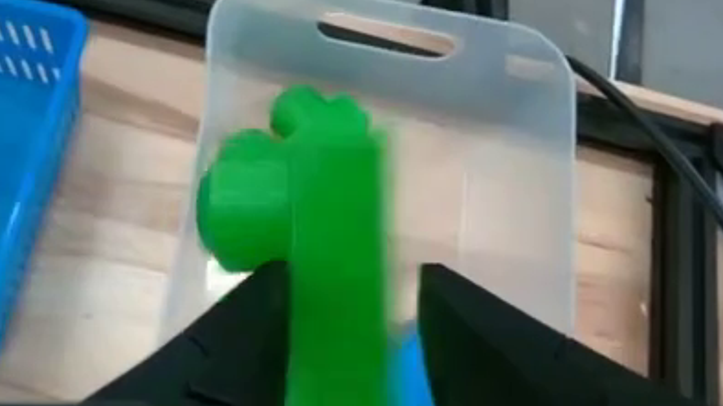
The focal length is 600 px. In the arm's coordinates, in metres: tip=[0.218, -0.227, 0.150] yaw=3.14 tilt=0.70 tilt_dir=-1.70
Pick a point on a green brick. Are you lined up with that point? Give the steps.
Green brick: at (327, 281)
Going straight down, the gripper lands at: (356, 284)
Gap right in the picture ≈ -0.006 m
Gap up in the picture ≈ -0.001 m
Picture right, in the arm's axes = (cos(yaw), sin(yaw)) = (cos(3.14), sin(3.14)) = (-1.000, 0.002)
Picture up, in the arm's axes = (-sin(yaw), cos(yaw)) = (-0.002, -1.000)
Move = gap right × picture right + gap up × picture up = -0.006 × (-1.000, 0.002) + (-0.001) × (-0.002, -1.000) = (0.006, 0.001) m
Goal = tip + move = (0.218, -0.227) + (0.006, 0.001) = (0.224, -0.226) m
Distance to move = √(0.006² + 0.001²) = 0.006 m
Lined up (within 0.02 m)? 0.006 < 0.02, so yes
